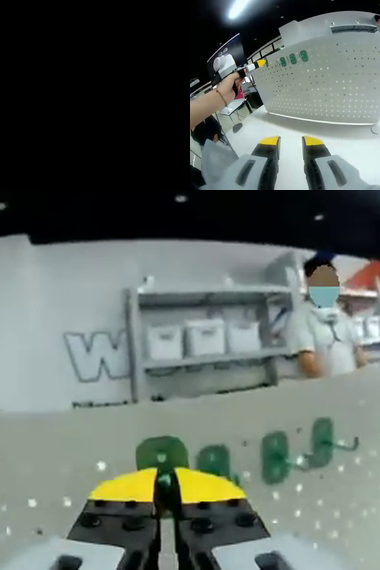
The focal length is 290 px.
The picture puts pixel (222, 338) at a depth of 2.22 m.
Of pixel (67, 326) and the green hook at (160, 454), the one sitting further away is pixel (67, 326).
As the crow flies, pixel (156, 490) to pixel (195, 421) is 0.10 m.
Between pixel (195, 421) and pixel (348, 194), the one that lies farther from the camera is pixel (348, 194).
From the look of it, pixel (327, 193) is 2.22 m from the camera.
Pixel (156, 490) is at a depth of 0.10 m.
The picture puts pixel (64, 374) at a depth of 2.47 m.
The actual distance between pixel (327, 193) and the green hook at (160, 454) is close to 3.17 m.
